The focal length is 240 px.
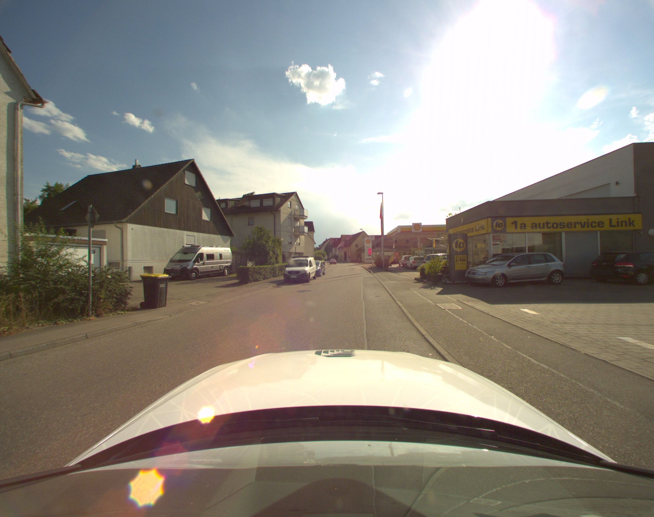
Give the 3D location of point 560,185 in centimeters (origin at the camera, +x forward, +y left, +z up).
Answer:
(1711, -1600, 495)

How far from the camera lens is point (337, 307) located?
780 cm

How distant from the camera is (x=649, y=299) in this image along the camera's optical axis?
7584 millimetres

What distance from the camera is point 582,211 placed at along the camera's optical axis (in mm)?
12933

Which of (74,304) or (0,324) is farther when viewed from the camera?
(74,304)

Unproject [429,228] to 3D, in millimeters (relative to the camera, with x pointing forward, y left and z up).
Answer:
(31569, -12650, 3646)

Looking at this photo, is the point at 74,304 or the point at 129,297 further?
the point at 129,297

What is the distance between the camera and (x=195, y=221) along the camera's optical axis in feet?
72.1

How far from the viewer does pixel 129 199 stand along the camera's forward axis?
18318 millimetres

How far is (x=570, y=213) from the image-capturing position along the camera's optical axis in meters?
13.0

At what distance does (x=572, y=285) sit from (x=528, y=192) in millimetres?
12596

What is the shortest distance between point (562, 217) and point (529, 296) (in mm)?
7468

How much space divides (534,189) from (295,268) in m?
19.8

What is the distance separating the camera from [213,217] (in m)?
24.1

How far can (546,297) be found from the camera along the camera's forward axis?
27.3 feet

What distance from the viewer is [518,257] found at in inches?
445

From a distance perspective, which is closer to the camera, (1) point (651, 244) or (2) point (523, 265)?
(2) point (523, 265)

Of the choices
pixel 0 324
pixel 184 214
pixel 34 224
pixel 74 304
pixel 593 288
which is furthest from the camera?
pixel 184 214

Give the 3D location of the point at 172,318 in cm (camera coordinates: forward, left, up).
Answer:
(652, 425, -161)

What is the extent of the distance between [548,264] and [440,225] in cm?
2131

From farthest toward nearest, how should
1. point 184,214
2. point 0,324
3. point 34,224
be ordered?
1. point 184,214
2. point 34,224
3. point 0,324

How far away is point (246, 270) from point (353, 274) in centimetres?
1221

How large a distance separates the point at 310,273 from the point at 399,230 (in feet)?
60.2
